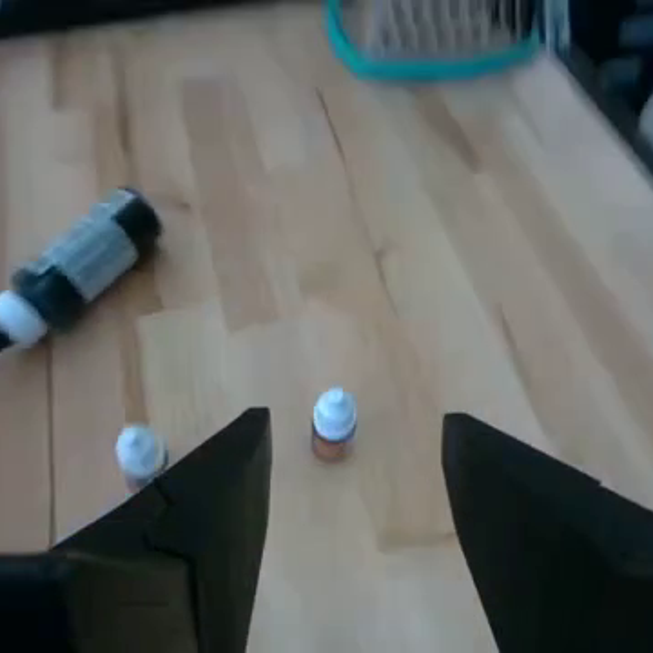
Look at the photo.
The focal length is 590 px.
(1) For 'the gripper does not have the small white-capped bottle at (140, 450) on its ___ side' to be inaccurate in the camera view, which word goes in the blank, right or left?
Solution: left
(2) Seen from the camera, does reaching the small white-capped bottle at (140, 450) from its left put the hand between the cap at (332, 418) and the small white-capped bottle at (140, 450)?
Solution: no
